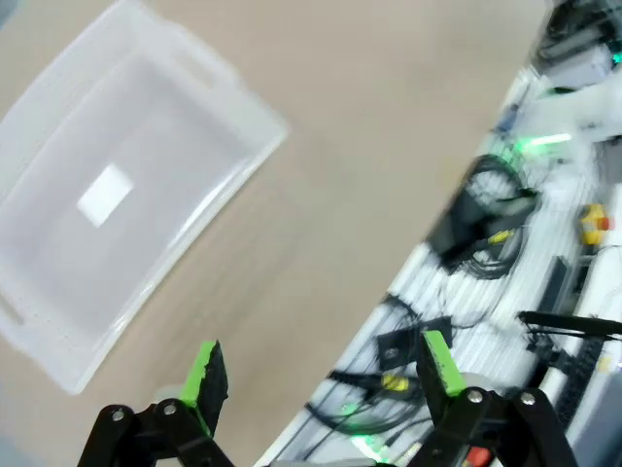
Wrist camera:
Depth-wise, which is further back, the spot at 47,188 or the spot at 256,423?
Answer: The spot at 256,423.
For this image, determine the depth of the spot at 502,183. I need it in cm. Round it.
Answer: Roughly 63 cm.
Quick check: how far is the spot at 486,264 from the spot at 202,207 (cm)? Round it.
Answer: Roughly 50 cm.
